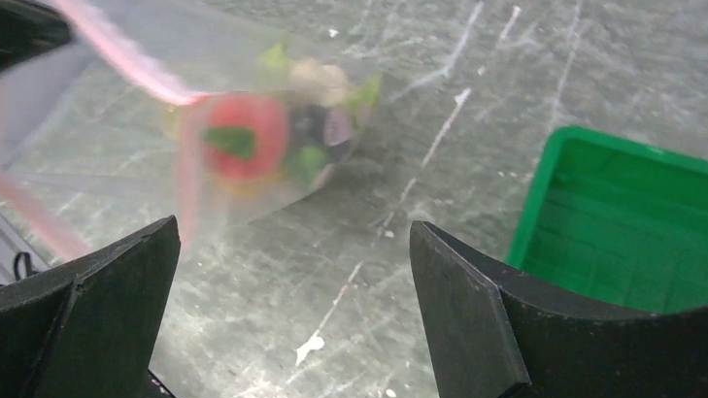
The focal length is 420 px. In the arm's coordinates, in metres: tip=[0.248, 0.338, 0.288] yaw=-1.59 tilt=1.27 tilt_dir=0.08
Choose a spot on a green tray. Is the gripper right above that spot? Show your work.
Green tray: pixel (616, 232)
Where the gripper would land: (396, 301)
Gap right in the image ≈ 0.192 m
Gap up in the image ≈ 0.051 m
Image right, in the arm's axes = (cos(yaw), sin(yaw)) = (cos(-1.59), sin(-1.59)) = (-0.019, -1.000)
Image up, in the arm's axes = (-sin(yaw), cos(yaw)) = (1.000, -0.019)
Move = gap right * image right + gap up * image up = 0.192 * (-0.019, -1.000) + 0.051 * (1.000, -0.019) = (0.047, -0.193) m
Goal = tip + move = (0.248, 0.338) + (0.047, -0.193) = (0.295, 0.145) m
Distance to move = sqrt(0.047^2 + (-0.193)^2) = 0.199 m
Lined up (within 0.02 m)? 0.199 >= 0.02, so no
